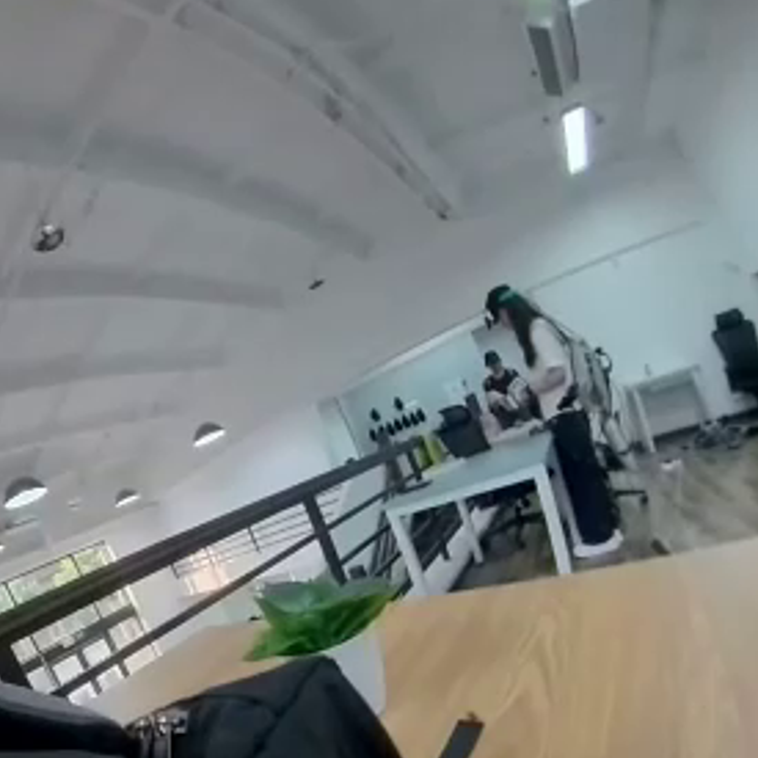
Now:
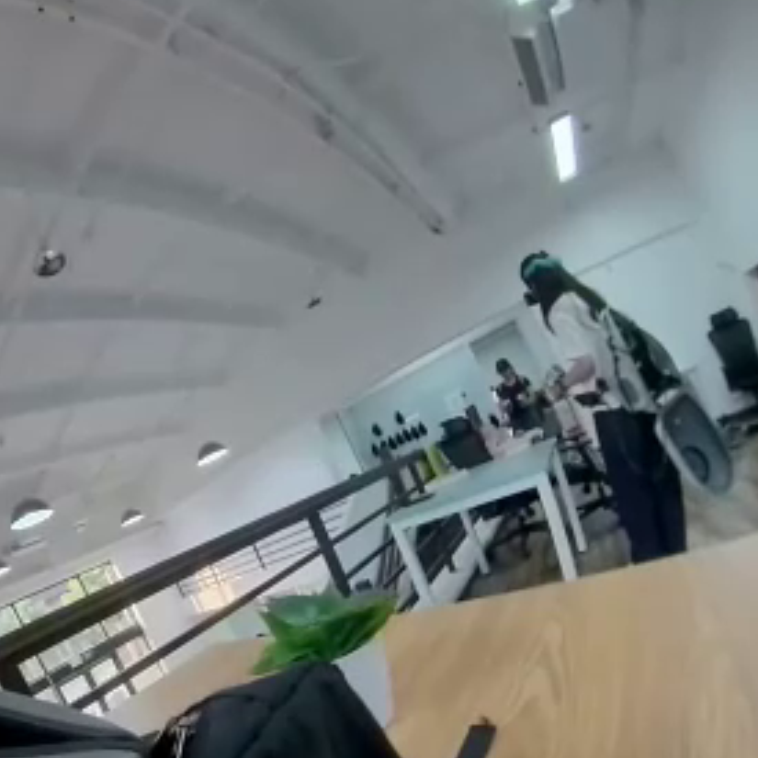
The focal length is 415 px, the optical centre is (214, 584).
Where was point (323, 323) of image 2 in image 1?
[325, 306]
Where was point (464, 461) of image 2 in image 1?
[462, 450]
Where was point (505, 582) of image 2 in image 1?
[499, 573]
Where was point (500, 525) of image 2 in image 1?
[495, 515]
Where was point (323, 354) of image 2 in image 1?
[324, 337]
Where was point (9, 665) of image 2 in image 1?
[2, 645]
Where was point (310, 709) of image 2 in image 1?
[313, 710]
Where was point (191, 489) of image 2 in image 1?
[187, 470]
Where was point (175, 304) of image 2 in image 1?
[174, 283]
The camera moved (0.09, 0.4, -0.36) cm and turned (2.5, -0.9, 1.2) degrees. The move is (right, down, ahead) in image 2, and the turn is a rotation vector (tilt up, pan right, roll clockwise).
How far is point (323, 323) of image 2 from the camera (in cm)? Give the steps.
Same point in image 1: (325, 306)
Lens distortion: too large to triangulate
Depth ≈ 551.6 cm
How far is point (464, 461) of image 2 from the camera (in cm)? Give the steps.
Same point in image 1: (462, 450)
Lens distortion: too large to triangulate
Depth ≈ 288.0 cm
